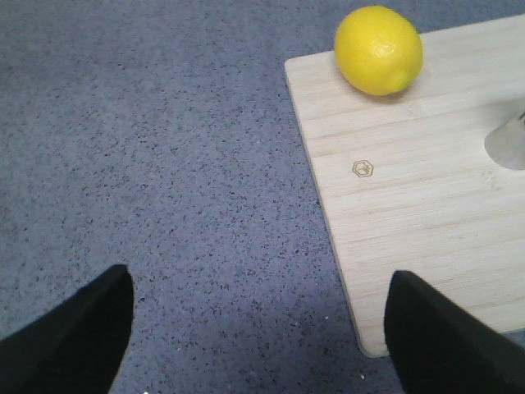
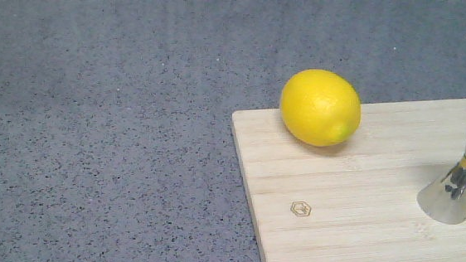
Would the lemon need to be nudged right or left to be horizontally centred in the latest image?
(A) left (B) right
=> A
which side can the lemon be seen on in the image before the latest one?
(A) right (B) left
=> A
